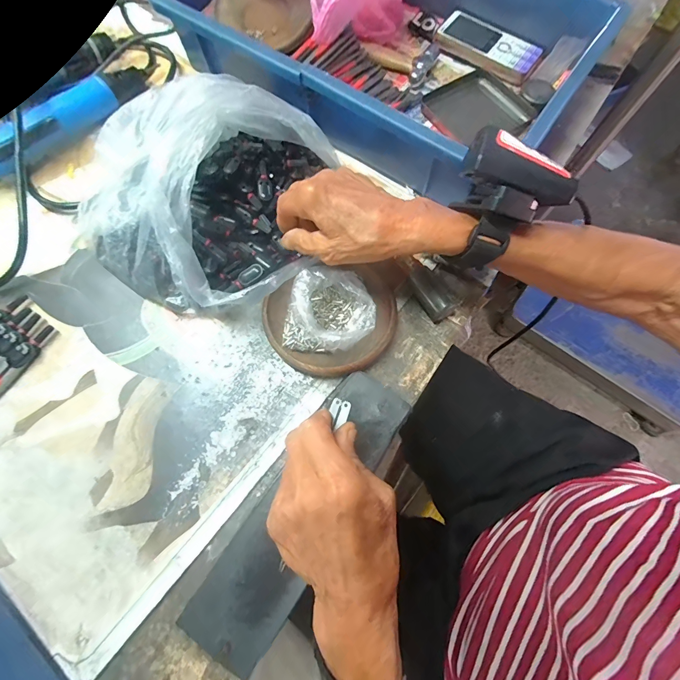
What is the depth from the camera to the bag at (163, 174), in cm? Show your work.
Edges: (237, 78), (159, 305)
Actual size parallel to the image plane ~ 20.8 cm
Size in pixels = sqrt((237 - 159)**2 + (305 - 78)**2) = 240 px
Focal length ~ 350 px
Depth = focal length * actual size / size in pixels = 350 * 20.8 / 240 = 30.3 cm
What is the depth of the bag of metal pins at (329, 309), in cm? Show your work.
Edges: (287, 309), (376, 309)
Actual size parallel to the image plane ~ 7.7 cm
Size in pixels = 376 - 287 = 89 px
Depth = focal length * actual size / size in pixels = 350 * 7.7 / 89 = 30.3 cm
